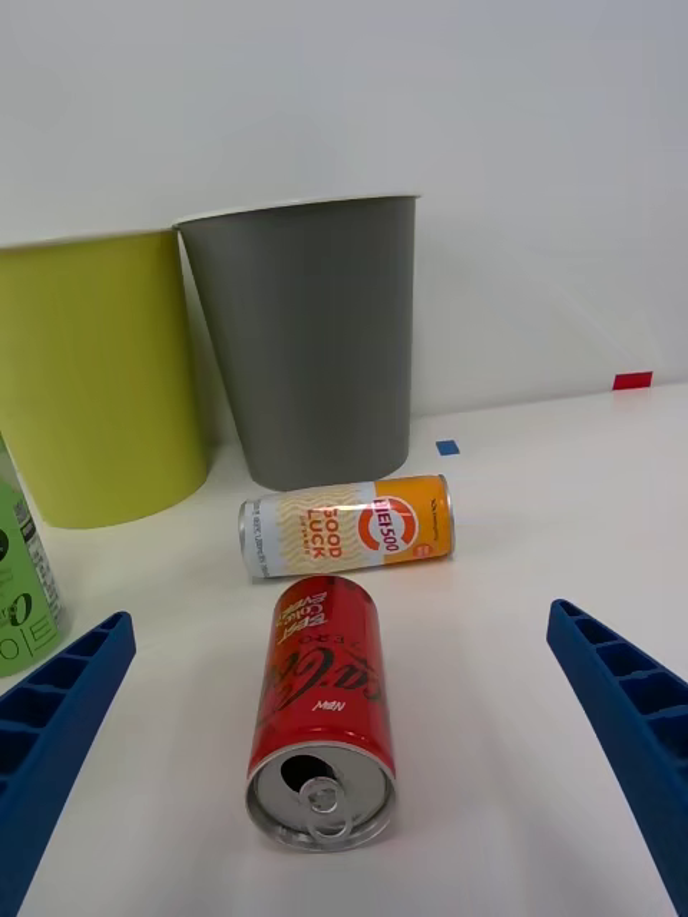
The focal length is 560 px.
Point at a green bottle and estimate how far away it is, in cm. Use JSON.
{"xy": [22, 572], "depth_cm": 30.6}
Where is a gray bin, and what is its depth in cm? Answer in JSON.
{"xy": [310, 334], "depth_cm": 42.9}
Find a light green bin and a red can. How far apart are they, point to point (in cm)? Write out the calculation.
Light green bin: at (92, 376), depth ≈ 42.8 cm
Red can: at (321, 707), depth ≈ 19.5 cm
Gap across the image ≈ 23.7 cm
Depth gap = 42.8 - 19.5 = 23.3 cm
Straight-line distance = √(gap across the image² + depth gap²) = √(23.7² + 23.3²) = 33.2 cm
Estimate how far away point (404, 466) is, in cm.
51.9
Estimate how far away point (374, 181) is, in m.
0.54
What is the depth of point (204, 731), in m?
0.26
